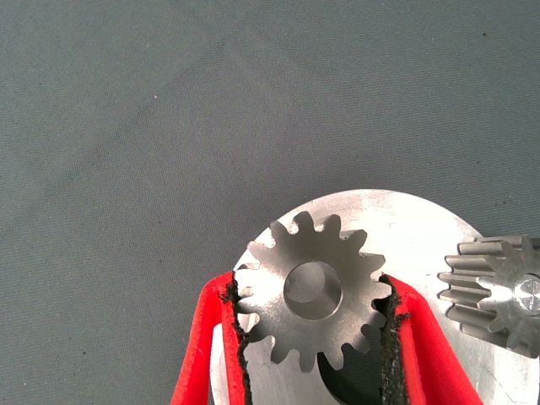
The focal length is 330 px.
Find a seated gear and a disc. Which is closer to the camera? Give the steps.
Seated gear: at (502, 291), depth ≈ 10.9 cm
Disc: at (396, 224), depth ≈ 13.8 cm
Comparison: 10.9 < 13.8
Closer to the camera: seated gear
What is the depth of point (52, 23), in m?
0.15
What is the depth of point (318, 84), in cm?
15.7
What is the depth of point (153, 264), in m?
0.14
